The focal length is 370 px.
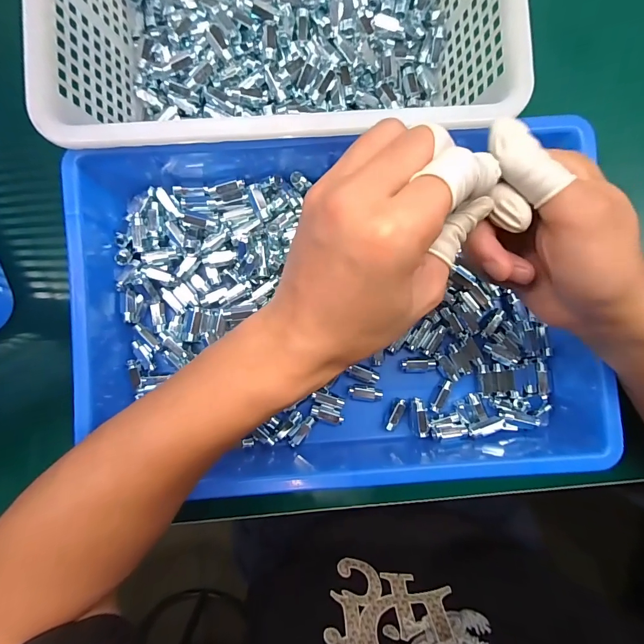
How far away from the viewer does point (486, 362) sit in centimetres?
30.2

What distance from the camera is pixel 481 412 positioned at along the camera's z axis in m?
0.30

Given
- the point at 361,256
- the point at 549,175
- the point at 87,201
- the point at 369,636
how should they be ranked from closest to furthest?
1. the point at 361,256
2. the point at 549,175
3. the point at 87,201
4. the point at 369,636

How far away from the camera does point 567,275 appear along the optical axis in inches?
6.94

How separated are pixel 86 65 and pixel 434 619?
1.673 ft

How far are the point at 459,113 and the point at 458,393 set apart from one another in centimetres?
21.3

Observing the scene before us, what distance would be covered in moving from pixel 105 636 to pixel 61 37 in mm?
355

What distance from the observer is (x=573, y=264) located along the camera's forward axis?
17.1 centimetres

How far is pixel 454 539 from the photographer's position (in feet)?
1.24

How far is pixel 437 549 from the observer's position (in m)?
0.38

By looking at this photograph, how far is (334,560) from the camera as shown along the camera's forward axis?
350 millimetres

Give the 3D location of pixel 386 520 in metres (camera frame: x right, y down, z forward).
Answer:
(0.074, 0.229, 0.421)

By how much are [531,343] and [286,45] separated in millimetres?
303

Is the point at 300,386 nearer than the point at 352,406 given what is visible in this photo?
Yes

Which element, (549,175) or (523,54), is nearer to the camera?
(549,175)

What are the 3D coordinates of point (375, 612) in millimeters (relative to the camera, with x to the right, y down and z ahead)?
(47, 253, 318)

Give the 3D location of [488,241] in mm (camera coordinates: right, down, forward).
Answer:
(85, -41, 187)

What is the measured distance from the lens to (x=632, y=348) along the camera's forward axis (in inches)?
7.96

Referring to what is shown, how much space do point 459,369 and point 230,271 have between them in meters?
0.21

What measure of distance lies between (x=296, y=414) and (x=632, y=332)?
0.22 meters

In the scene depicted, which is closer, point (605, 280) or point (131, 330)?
point (605, 280)

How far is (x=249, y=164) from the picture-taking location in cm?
28.1

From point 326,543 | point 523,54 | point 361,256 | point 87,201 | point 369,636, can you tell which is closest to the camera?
point 361,256
